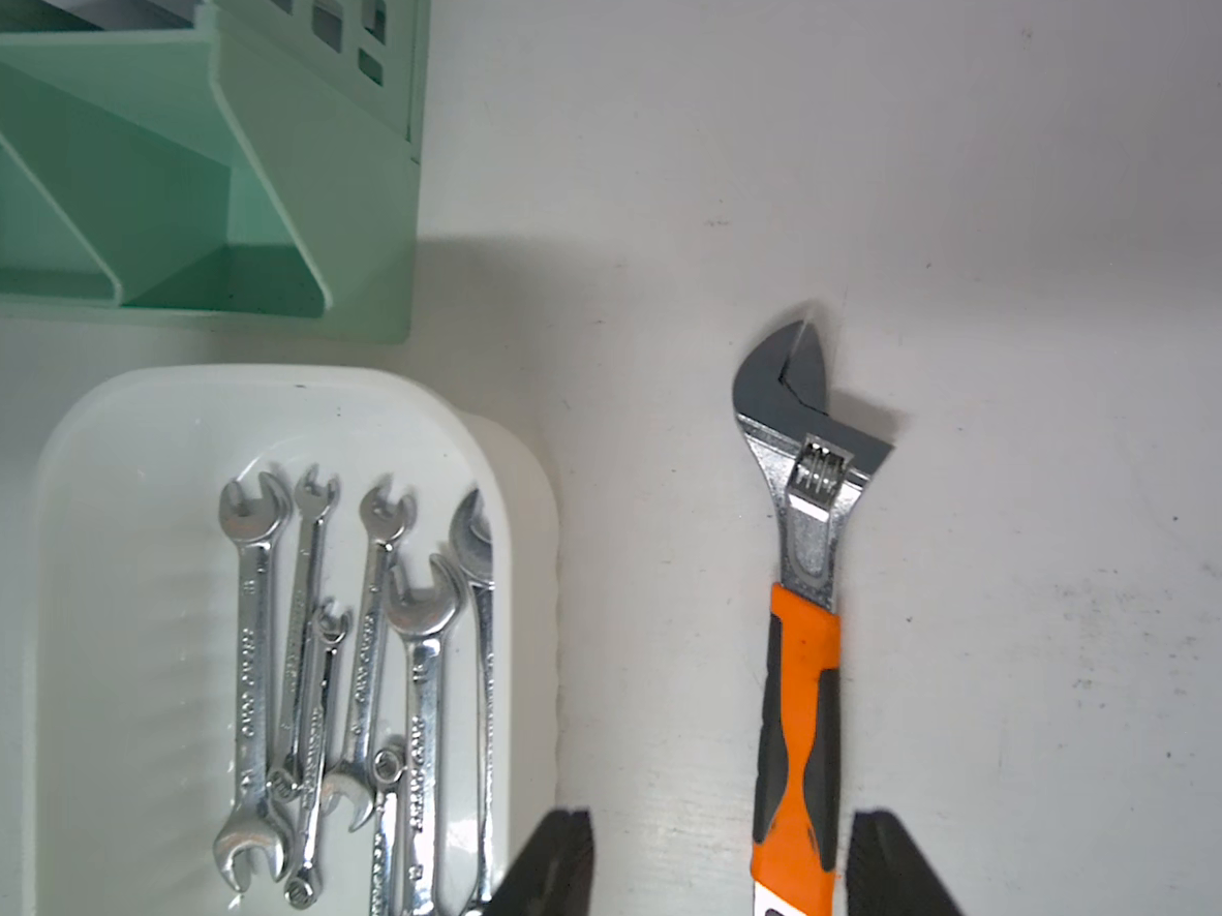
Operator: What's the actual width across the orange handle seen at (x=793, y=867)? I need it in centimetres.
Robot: 2.6 centimetres.
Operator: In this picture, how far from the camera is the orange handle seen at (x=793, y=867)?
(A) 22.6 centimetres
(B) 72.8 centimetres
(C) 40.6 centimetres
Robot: (A) 22.6 centimetres
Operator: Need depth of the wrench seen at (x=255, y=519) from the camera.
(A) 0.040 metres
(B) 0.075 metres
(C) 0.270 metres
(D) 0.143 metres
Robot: (C) 0.270 metres
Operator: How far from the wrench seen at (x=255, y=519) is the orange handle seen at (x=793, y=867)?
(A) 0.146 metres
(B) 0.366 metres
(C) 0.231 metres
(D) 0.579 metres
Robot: (C) 0.231 metres
